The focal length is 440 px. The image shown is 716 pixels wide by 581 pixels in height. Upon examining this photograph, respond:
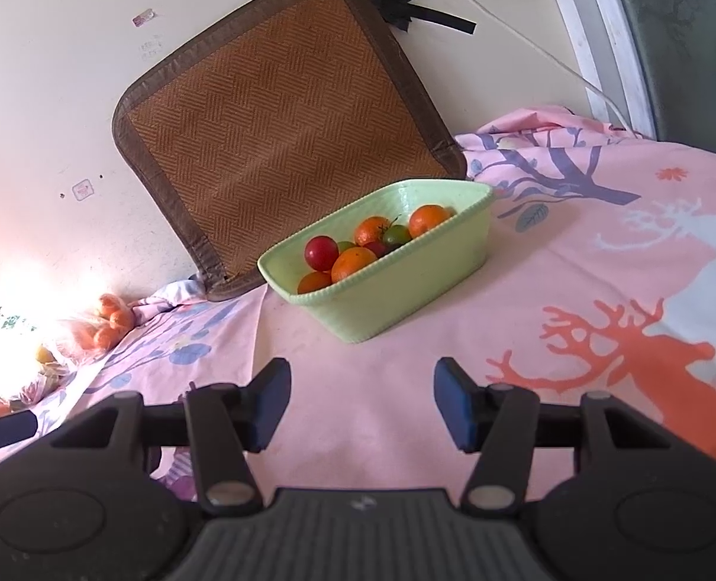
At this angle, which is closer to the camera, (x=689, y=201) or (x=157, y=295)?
(x=689, y=201)

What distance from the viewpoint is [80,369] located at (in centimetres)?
50.2

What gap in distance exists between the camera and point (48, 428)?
0.378 m

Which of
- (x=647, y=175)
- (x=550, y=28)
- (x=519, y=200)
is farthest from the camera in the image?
(x=550, y=28)

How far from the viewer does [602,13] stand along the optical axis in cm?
44.3

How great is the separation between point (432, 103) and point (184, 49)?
1.107 feet

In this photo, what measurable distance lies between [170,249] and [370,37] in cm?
39.9

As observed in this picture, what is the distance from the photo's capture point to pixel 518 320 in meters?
0.252

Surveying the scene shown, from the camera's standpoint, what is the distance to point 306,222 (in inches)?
22.77

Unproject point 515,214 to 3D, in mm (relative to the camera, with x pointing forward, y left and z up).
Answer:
(370, -140, 66)

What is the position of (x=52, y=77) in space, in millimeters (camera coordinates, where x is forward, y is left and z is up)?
(463, 439, 296)

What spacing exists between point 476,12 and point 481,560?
0.631 meters

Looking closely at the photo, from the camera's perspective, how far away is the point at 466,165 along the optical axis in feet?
1.740

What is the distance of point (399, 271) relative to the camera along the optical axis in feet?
0.919

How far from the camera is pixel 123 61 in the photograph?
0.474 metres

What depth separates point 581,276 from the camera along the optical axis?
258 millimetres

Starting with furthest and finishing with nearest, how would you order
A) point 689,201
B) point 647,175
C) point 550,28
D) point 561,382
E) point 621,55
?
1. point 550,28
2. point 621,55
3. point 647,175
4. point 689,201
5. point 561,382

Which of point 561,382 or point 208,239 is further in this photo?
point 208,239

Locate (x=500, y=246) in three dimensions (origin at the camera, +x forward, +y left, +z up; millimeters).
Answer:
(337, -113, 34)

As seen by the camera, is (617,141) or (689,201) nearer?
(689,201)

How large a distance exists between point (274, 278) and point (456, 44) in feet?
1.339

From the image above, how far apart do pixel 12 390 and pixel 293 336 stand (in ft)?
1.529

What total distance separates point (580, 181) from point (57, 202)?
2.248 ft
